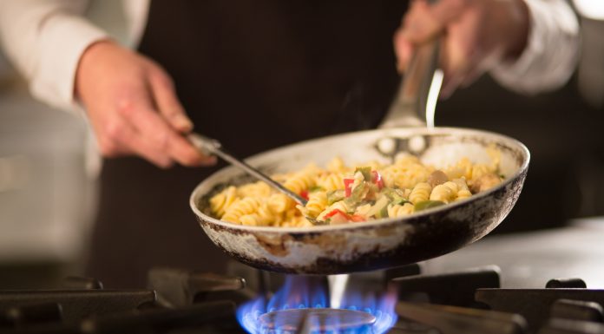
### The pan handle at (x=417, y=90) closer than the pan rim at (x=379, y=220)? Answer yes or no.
no

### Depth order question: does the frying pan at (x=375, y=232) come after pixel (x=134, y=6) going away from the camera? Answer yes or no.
no

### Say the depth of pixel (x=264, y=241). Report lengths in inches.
about 34.1 inches

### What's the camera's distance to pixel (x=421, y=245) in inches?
about 34.1 inches

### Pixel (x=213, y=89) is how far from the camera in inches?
about 55.8 inches

